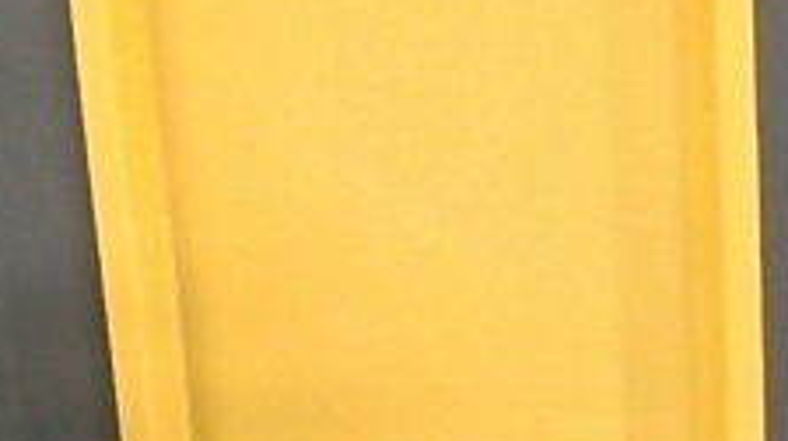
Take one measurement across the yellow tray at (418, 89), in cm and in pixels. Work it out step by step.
Real size ~ 26.6 cm
Edges: (102, 254), (756, 207)
Size in pixels = sqrt((756 - 102)**2 + (254 - 207)**2) = 656 px
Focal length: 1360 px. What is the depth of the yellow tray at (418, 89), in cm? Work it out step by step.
Depth = focal length * real size / size in pixels = 1360 * 26.6 / 656 = 55.1 cm
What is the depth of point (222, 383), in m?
0.590
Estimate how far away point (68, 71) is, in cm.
57.2
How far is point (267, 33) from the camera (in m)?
0.563
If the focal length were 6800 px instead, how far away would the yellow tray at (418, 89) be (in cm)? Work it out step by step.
Depth = focal length * real size / size in pixels = 6800 * 26.6 / 656 = 275.7 cm
